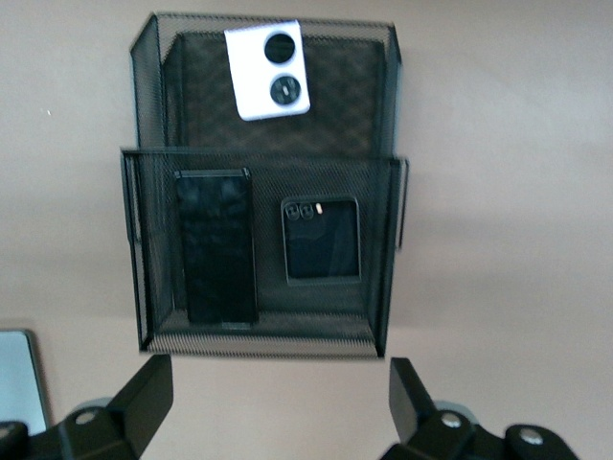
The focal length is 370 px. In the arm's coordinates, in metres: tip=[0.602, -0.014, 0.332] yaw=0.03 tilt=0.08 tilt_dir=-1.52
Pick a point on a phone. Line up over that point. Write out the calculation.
Phone: at (214, 196)
Where the gripper would land: (295, 253)
Error right in the image ≈ -0.073 m
Error up in the image ≈ 0.055 m
Image right, in the arm's axes = (cos(yaw), sin(yaw)) = (cos(0.03), sin(0.03)) = (1.000, 0.030)
Image up, in the arm's axes = (-sin(yaw), cos(yaw)) = (-0.030, 1.000)
Move = error right · image right + error up · image up = -0.073 · (1.000, 0.030) + 0.055 · (-0.030, 1.000) = (-0.075, 0.053) m
Goal = tip + move = (0.602, -0.014) + (-0.075, 0.053) = (0.527, 0.039) m
Distance to move = √((-0.075)² + 0.053²) = 0.092 m
Already lined up (within 0.02 m)? 0.092 ≥ 0.02, so no
